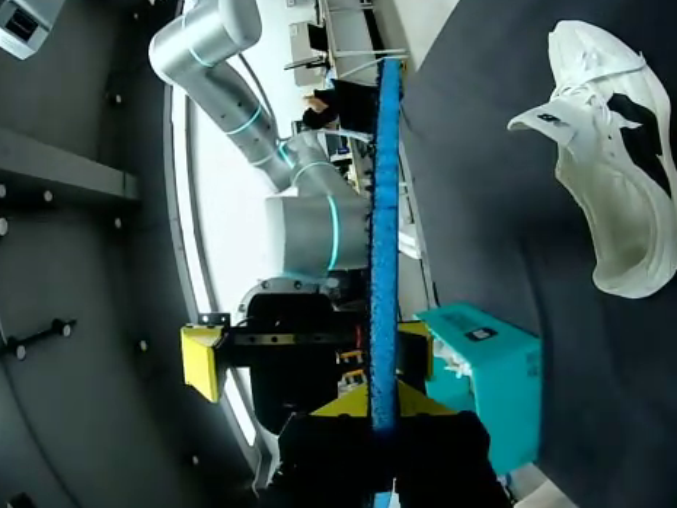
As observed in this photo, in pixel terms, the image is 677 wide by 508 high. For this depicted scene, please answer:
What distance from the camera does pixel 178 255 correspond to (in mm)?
2895

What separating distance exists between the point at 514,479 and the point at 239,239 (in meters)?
3.711

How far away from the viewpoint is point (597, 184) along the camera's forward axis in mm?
191

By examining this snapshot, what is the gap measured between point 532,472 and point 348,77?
403.8 cm

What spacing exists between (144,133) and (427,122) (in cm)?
340.3

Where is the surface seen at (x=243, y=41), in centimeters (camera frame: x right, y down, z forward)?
(-15.8, -32.4, 37.5)

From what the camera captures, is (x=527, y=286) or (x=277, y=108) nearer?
(x=527, y=286)

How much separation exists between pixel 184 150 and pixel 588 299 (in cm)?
356.9

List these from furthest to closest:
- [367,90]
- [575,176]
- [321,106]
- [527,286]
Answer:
[367,90]
[321,106]
[527,286]
[575,176]

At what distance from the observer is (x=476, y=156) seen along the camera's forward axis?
1.787ft

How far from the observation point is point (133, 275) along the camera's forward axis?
285.9 centimetres

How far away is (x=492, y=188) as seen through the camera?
1.676ft

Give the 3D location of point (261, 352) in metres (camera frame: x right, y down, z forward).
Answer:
(-0.056, 0.068, 0.204)

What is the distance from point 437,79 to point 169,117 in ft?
10.793

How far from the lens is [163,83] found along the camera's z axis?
9.227 ft

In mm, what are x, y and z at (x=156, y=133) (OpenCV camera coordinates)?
(-2099, -1352, 2843)

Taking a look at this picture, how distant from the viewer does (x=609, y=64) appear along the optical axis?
147 mm

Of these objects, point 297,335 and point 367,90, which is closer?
point 297,335

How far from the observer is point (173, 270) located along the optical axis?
2.907 m

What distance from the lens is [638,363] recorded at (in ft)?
0.693

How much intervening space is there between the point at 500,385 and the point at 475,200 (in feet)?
1.228

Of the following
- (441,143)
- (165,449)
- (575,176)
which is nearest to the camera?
(575,176)

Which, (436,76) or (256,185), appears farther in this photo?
(256,185)
